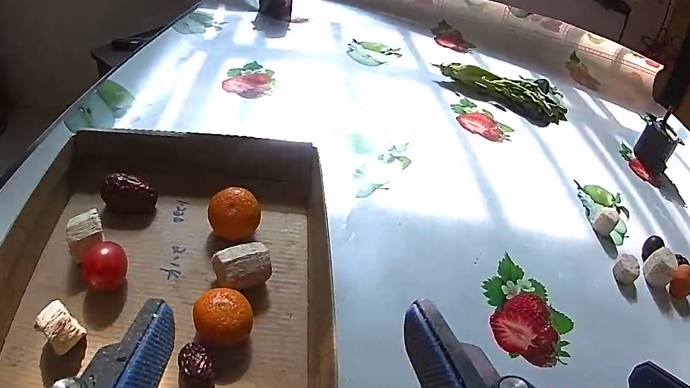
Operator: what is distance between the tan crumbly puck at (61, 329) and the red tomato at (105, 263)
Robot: around 0.050 m
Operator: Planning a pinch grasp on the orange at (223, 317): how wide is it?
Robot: around 0.032 m
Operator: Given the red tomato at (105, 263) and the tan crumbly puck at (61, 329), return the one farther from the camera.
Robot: the red tomato
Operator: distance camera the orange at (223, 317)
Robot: around 0.207 m
